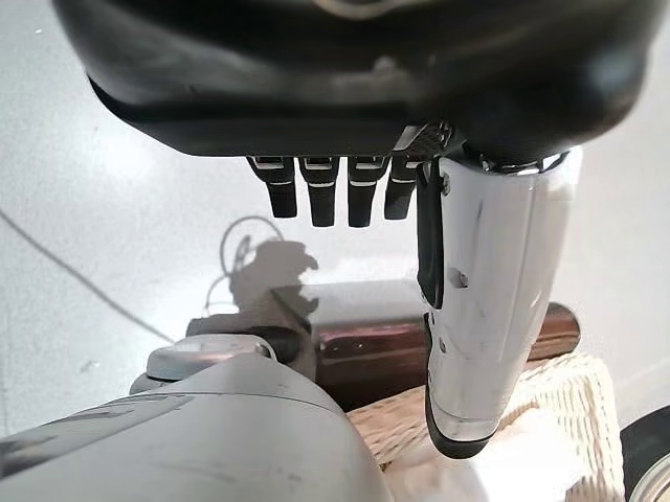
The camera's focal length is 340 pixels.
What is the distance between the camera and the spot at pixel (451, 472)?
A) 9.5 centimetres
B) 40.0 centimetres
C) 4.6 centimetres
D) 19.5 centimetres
D
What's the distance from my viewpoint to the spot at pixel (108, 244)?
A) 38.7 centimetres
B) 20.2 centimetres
A
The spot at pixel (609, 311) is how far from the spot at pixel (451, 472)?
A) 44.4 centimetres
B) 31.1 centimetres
A
